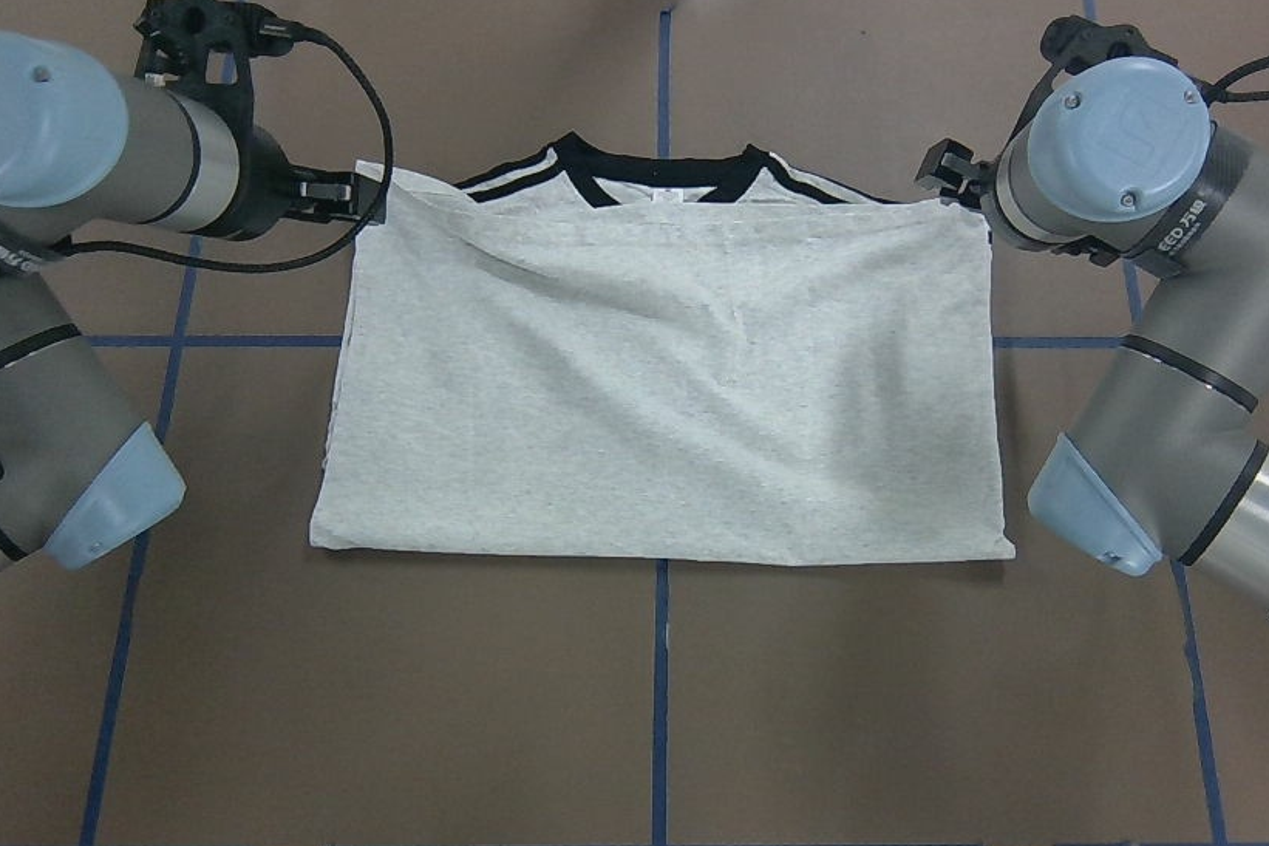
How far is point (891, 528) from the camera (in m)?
0.82
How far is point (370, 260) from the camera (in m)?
0.89
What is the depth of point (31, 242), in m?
0.54
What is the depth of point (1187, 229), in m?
0.54
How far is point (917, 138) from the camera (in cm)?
97.4
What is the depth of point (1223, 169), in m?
0.53
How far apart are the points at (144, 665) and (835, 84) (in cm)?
75.6
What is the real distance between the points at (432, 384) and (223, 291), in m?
0.21
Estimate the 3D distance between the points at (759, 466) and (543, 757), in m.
0.27
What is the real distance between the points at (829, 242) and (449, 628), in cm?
44.8
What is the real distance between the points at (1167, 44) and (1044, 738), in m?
0.67
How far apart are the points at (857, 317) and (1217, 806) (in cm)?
45.5
